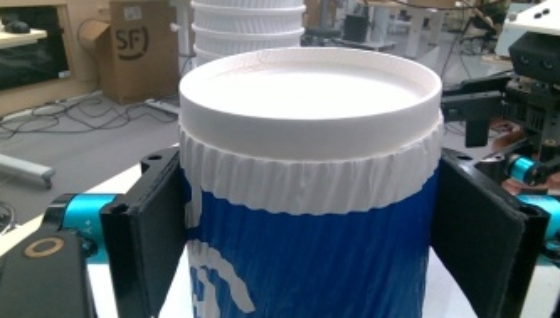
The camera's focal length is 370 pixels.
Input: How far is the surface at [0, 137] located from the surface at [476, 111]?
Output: approx. 235.9 cm
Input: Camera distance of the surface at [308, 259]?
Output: approx. 7.1 cm
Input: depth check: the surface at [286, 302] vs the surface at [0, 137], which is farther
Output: the surface at [0, 137]
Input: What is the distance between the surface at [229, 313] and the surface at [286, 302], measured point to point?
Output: approx. 1.5 cm
